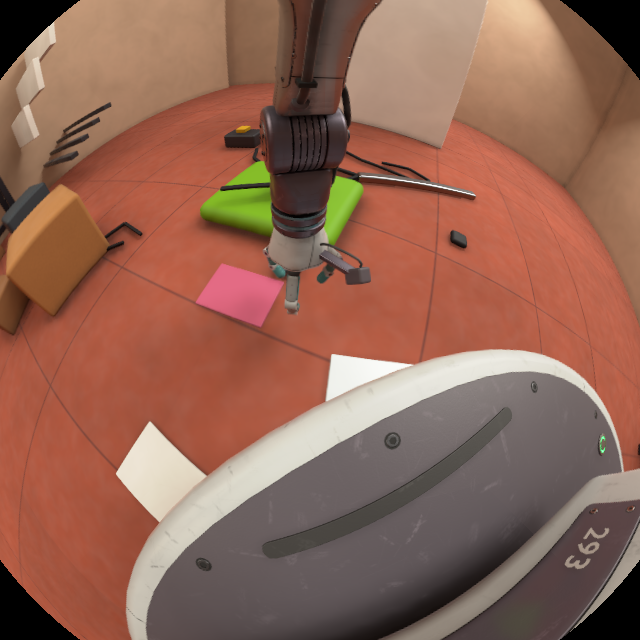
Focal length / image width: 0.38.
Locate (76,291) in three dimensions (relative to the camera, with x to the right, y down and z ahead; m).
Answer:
(-0.633, -0.074, 0.394)

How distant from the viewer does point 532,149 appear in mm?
1450

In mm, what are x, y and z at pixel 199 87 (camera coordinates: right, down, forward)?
(-1382, -2666, 1582)

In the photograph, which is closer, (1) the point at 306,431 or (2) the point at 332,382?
(1) the point at 306,431

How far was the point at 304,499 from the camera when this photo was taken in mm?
87

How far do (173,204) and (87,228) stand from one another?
0.262 meters

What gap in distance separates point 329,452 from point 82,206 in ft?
2.244

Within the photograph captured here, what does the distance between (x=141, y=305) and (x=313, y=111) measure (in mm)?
458

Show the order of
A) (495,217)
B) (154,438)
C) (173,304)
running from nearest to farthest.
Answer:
(154,438) → (173,304) → (495,217)

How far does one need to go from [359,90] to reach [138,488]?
5.311ft

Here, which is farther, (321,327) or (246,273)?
(246,273)

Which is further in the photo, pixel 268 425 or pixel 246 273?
pixel 246 273

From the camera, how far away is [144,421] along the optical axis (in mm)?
295

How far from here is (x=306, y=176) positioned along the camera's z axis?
0.597 feet

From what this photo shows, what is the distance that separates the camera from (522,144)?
1.484 meters

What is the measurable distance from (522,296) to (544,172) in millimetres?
2840

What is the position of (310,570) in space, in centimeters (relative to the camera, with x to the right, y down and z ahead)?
(-0.4, 11.6, 6.8)

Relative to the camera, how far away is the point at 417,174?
0.697 m

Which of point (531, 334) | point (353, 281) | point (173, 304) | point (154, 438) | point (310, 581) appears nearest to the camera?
point (310, 581)

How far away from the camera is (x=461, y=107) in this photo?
5.045 feet

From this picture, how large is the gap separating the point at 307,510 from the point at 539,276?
2.858 ft

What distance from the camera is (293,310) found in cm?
31.2

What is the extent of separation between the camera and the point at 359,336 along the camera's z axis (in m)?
0.397
